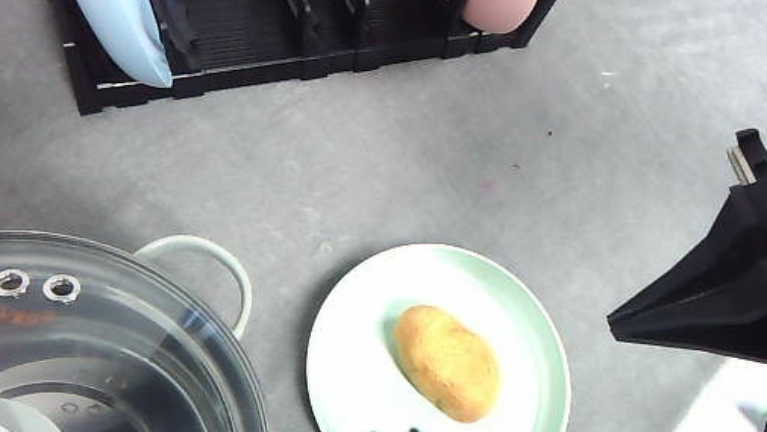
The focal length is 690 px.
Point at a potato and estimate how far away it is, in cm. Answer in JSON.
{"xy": [446, 360], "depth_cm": 48.2}
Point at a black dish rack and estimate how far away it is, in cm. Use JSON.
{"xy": [278, 15], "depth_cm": 59.3}
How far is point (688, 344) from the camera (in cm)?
31.2
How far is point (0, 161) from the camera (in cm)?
49.7
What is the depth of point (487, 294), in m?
0.567
